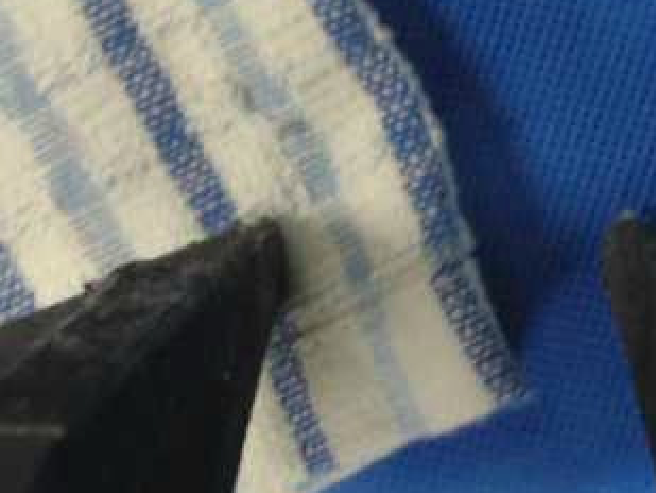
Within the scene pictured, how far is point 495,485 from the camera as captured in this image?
6.72 inches

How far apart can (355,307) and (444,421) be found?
17mm

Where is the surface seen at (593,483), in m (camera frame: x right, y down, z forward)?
(0.033, 0.029, 0.169)

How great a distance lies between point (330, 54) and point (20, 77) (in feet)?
0.122

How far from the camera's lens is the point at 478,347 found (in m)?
0.163

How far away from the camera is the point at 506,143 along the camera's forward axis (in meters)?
0.164

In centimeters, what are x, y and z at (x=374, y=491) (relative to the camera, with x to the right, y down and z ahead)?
(0.6, 3.0, 17.3)

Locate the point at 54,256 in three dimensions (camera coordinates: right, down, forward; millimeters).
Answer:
(-33, 1, 169)

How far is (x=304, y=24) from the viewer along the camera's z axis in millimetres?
161

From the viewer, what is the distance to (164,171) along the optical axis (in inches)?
6.51

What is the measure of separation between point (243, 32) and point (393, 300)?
0.118 feet

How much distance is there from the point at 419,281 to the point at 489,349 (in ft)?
0.038

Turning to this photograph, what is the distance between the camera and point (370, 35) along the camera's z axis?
160 millimetres

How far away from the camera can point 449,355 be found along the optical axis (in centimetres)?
16.3

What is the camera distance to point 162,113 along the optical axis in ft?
0.540

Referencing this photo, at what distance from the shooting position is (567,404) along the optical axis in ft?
0.550
